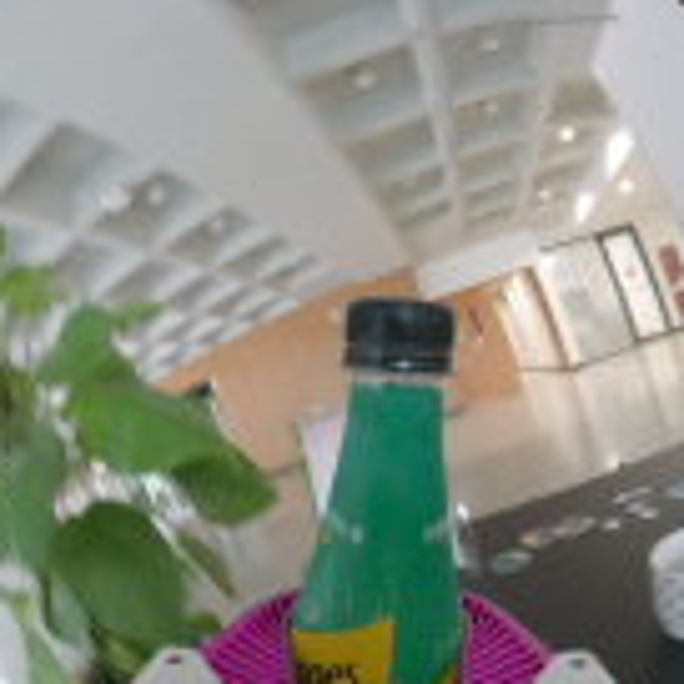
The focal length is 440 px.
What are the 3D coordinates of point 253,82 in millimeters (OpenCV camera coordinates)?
(-602, -1741, 2485)

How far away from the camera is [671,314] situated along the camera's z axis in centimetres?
651.6

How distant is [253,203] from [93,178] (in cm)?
158.2

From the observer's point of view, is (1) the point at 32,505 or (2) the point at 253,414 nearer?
(1) the point at 32,505

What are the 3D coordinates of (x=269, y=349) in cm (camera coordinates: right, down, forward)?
(-142.1, 11.6, 852.8)

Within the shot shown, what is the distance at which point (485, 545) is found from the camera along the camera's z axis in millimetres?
664

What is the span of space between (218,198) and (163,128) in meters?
1.216

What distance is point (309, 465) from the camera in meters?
0.725

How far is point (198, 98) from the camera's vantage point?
2.413 metres

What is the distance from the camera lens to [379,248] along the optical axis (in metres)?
6.530

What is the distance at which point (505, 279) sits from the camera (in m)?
7.557

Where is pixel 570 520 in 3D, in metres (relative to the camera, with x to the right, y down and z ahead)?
(0.381, 0.285, 0.616)

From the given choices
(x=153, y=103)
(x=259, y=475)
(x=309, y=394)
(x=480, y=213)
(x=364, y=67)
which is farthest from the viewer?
(x=309, y=394)

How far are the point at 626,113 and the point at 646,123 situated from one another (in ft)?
1.052

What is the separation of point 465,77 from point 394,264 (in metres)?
4.285

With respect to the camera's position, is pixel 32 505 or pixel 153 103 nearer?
pixel 32 505

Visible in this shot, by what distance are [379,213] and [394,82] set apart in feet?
6.733

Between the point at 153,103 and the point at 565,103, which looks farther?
the point at 565,103

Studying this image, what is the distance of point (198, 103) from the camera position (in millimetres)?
2459

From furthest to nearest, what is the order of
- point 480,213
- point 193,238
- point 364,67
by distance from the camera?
point 480,213
point 193,238
point 364,67

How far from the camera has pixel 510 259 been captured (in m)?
7.454

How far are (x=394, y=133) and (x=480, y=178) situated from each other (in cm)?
176.9

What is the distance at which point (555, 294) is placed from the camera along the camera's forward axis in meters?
7.208
